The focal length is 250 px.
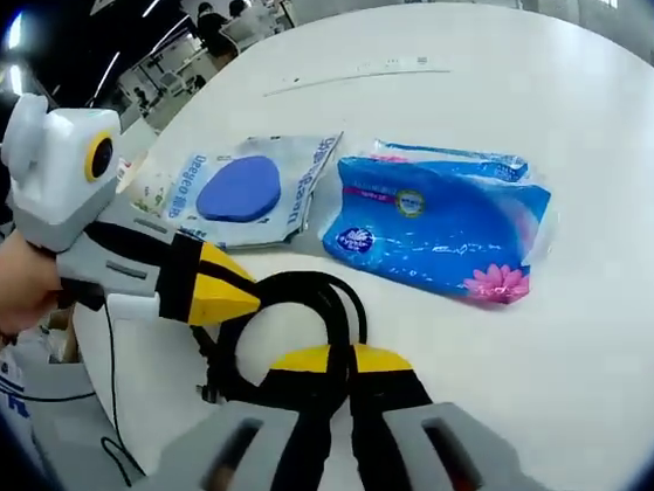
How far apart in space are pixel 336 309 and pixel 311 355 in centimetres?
4.8

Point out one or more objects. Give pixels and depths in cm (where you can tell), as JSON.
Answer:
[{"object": "blue tissue pack", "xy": [440, 230], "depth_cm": 13.5}, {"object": "white table", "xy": [557, 90]}]

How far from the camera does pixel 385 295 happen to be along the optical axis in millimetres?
140

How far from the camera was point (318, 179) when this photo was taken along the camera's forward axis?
0.17m

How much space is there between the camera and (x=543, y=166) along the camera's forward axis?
0.13 m

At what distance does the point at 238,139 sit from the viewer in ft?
0.98

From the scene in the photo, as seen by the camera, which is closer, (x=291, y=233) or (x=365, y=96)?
(x=291, y=233)

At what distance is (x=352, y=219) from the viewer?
0.16 meters

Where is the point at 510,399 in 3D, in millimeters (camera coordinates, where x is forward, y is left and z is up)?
(84, -96, -84)

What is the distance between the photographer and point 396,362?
8.5 cm

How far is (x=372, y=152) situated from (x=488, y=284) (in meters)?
0.14

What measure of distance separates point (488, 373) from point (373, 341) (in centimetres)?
6.9

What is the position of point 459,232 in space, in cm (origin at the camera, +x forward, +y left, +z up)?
(12.9, -7.7, 0.7)

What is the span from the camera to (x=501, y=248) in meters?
0.11

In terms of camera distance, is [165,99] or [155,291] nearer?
[155,291]

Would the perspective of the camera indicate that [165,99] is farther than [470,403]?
Yes

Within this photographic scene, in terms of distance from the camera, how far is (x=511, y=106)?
0.16 meters

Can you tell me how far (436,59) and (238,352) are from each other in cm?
39.9
